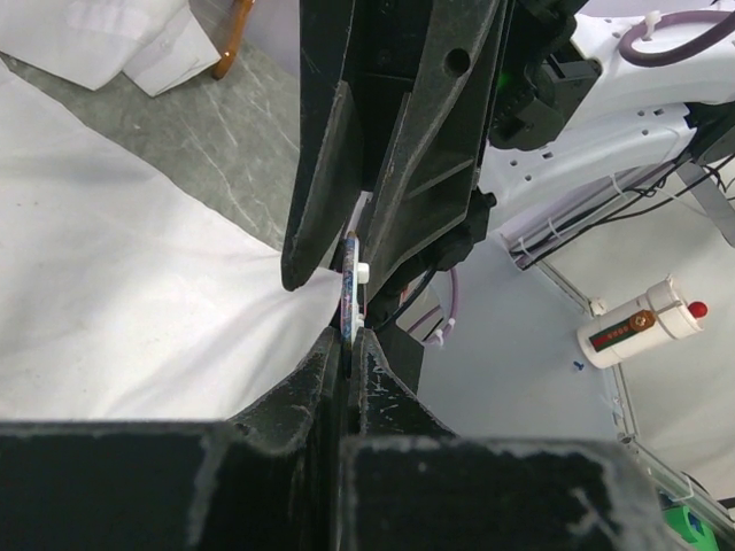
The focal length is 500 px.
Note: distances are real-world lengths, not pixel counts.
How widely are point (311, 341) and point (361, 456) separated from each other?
0.360 meters

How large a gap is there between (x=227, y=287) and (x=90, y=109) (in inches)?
7.38

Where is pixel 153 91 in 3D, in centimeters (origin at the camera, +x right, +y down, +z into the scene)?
(-19.8, -17.1, 45.9)

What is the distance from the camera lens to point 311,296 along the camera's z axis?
0.404 meters

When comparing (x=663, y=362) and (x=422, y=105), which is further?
(x=663, y=362)

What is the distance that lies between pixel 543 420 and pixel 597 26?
0.442m

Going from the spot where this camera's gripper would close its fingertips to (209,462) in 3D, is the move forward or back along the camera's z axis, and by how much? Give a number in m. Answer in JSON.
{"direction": "back", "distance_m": 0.116}

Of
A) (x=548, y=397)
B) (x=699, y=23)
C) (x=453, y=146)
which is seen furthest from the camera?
(x=548, y=397)

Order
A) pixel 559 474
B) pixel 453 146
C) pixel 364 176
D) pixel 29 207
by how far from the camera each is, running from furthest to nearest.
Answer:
pixel 29 207 > pixel 364 176 > pixel 453 146 > pixel 559 474

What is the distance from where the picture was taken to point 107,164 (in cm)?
38.2

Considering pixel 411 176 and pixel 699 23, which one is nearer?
pixel 411 176

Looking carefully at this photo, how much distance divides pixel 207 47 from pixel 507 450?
55.6 centimetres

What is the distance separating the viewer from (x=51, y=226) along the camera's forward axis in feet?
1.066

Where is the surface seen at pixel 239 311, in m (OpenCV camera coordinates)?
(-0.098, 0.028, 0.379)

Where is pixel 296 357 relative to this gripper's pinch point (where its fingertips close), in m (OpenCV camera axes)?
(-0.049, 0.044, 0.228)

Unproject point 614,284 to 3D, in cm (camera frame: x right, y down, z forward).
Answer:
(50.6, 1.8, 100.4)

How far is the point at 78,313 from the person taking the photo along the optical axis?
30.8cm

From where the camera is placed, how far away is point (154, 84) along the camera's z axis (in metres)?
0.461

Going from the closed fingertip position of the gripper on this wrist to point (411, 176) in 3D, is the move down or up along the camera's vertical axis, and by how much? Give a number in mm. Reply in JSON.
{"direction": "up", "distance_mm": 50}

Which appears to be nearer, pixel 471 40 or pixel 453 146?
pixel 471 40

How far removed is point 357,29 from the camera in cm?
16.7

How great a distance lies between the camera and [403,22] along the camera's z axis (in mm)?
172

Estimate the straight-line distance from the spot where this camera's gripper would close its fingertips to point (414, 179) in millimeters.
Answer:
55

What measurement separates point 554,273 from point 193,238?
67.3 centimetres

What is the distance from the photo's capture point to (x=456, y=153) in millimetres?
184

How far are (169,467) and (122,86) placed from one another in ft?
1.615

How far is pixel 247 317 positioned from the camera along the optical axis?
0.371m
